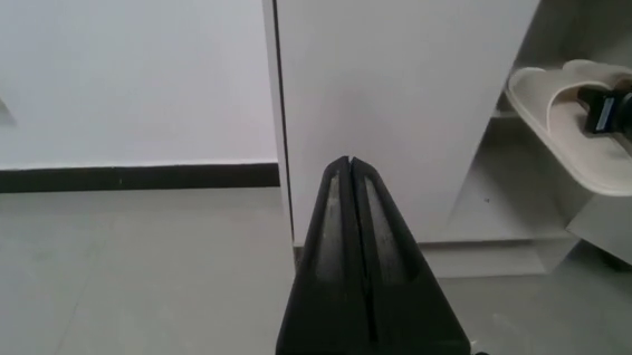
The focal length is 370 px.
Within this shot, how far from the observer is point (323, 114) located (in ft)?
1.195

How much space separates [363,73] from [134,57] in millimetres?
410

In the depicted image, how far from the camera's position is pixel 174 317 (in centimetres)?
58.0

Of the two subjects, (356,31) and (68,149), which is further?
(68,149)

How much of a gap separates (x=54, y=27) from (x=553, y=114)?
672 millimetres

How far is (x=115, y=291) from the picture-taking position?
606 mm

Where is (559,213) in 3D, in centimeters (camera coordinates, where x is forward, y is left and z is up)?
(56.7, -39.0, -5.8)

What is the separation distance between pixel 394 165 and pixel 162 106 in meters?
0.423

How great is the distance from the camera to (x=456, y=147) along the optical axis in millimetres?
406

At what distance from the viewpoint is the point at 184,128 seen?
0.653 metres

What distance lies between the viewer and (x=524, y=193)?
592 millimetres

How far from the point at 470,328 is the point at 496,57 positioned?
448 mm

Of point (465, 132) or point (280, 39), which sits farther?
point (465, 132)

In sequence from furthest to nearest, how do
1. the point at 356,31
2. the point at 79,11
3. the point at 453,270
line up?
1. the point at 453,270
2. the point at 79,11
3. the point at 356,31

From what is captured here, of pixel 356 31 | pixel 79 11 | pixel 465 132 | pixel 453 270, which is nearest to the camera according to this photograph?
pixel 356 31

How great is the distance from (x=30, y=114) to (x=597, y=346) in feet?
3.381

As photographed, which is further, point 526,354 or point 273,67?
point 526,354

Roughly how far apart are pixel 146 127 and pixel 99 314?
32.4 cm

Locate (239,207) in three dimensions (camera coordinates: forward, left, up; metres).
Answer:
(0.714, 0.153, -0.059)

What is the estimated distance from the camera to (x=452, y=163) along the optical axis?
0.423 meters

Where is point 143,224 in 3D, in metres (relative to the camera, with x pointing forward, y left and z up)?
(0.687, 0.331, -0.091)

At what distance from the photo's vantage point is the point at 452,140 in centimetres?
39.8

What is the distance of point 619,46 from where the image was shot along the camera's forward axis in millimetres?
461
